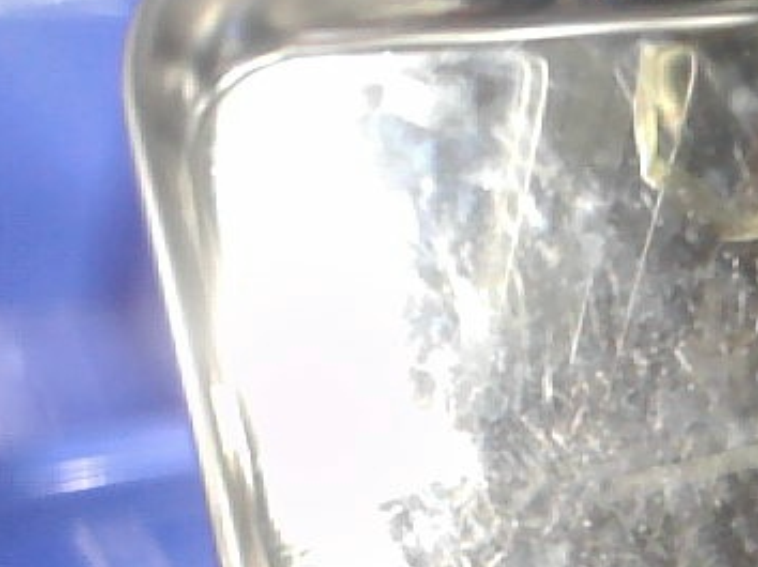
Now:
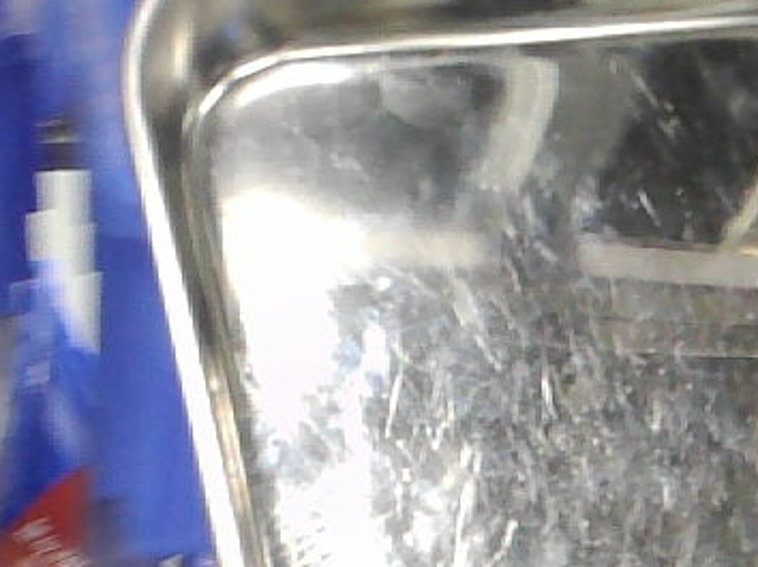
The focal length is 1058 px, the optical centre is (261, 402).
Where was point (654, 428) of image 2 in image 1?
[656, 429]
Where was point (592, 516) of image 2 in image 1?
[593, 516]
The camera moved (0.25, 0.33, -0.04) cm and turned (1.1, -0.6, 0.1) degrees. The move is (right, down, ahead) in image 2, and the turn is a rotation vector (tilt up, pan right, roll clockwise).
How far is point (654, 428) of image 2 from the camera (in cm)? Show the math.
In image 1: (656, 429)
Lens distortion: small
Without the rotation = (656, 429) rotated by (-1.1, 0.6, -0.1) degrees = (669, 449)
Shift in y = 449 − 428 = 21 px
Pixels from centre = 449 − 402 = 47 px
Depth = (focal length × move down − pixels from centre × move ahead) ÷ shift = (1058 × 0.33 − 47 × (-0.04)) ÷ 21 = (349.14 − (-1.88)) ÷ 21 = 351.02 ÷ 21 = 16.7 cm
